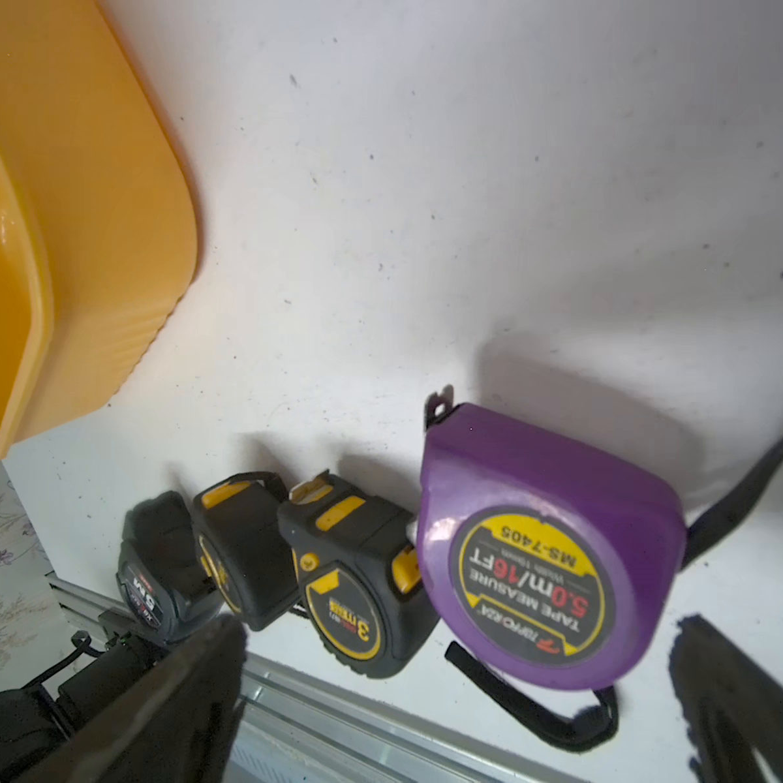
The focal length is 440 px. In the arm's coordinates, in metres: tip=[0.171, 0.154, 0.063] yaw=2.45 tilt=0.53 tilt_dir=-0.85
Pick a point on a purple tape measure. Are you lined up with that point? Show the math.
Purple tape measure: at (544, 549)
Spot straight below the gripper: (498, 568)
Offset right in the picture ≈ 0.011 m
Offset up in the picture ≈ 0.010 m
Picture right, in the arm's axes = (cos(yaw), sin(yaw)) = (cos(2.45), sin(2.45)) = (-0.770, 0.638)
Picture up, in the arm's axes = (-sin(yaw), cos(yaw)) = (-0.638, -0.770)
Move = offset right × picture right + offset up × picture up = 0.011 × (-0.770, 0.638) + 0.010 × (-0.638, -0.770) = (-0.015, -0.001) m
Goal = tip + move = (0.171, 0.154) + (-0.015, -0.001) = (0.156, 0.153) m
Distance to move = √((-0.015)² + (-0.001)²) = 0.015 m
Lined up (within 0.02 m)? 0.015 < 0.02, so yes
